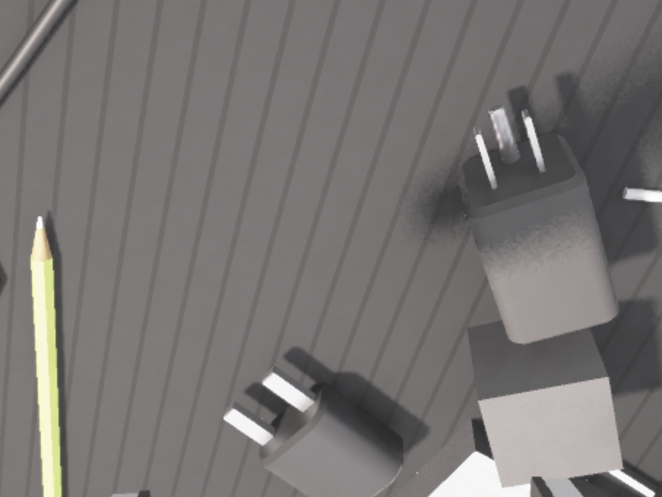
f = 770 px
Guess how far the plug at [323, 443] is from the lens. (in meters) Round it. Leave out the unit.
0.26

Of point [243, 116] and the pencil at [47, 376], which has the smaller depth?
point [243, 116]

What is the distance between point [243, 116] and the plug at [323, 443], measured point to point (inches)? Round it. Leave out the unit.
4

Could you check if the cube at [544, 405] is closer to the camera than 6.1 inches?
Nope.

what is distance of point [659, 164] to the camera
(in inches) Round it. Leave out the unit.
9

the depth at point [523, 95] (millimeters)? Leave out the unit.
218

